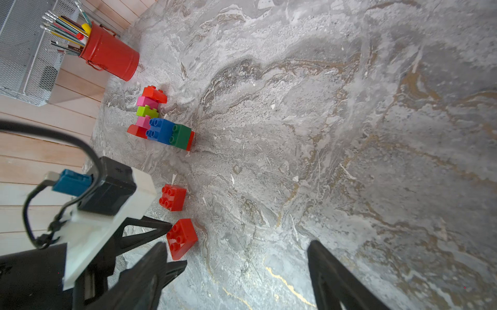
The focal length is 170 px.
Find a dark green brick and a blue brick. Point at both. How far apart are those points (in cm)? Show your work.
Dark green brick: at (182, 131), depth ≈ 25.8 cm
Blue brick: at (159, 132), depth ≈ 24.9 cm
Gap in the image plane ≈ 2.9 cm
Depth gap = 25.8 - 24.9 = 0.9 cm
Straight-line distance = √(gap in the image plane² + depth gap²) = √(2.9² + 0.9²) = 3.0 cm
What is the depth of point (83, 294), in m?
0.146
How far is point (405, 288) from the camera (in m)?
0.122
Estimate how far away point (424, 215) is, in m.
0.124
